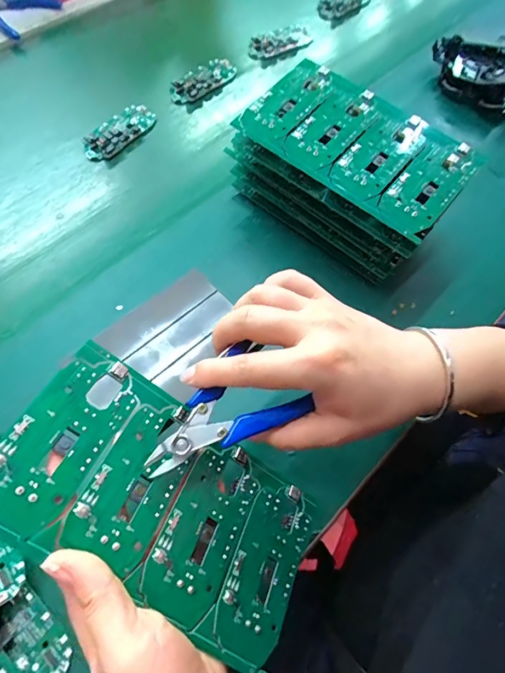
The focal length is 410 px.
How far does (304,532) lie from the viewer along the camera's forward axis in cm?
27.9

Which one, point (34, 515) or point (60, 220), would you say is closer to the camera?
point (34, 515)

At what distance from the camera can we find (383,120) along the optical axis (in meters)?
0.35

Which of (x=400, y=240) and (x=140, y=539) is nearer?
(x=140, y=539)

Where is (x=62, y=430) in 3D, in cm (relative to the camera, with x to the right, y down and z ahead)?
(-10.3, 5.1, 22.2)

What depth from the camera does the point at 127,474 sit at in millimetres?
230

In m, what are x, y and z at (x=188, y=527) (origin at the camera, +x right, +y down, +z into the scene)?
(-0.037, 0.110, 0.237)

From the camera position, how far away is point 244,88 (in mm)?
519

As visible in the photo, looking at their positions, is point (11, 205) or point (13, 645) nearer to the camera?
point (13, 645)

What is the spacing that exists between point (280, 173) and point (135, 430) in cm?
25.0

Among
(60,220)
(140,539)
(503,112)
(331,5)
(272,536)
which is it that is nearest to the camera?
(140,539)

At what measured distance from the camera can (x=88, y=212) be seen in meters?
0.43

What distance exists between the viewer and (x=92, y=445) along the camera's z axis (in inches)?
8.92

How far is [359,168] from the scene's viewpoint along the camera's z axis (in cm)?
33.8

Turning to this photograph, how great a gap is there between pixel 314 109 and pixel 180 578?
1.206 feet

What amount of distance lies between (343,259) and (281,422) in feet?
0.71

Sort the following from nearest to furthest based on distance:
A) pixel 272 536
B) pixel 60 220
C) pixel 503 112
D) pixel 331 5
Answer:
pixel 272 536 < pixel 60 220 < pixel 503 112 < pixel 331 5

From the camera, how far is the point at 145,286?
0.40 metres

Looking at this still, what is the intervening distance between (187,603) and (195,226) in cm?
33.3

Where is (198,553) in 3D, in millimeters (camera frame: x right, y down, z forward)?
(-31, 124, 233)

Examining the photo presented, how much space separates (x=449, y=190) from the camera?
33.2cm

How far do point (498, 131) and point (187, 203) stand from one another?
1.329 feet

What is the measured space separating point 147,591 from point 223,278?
11.70 inches
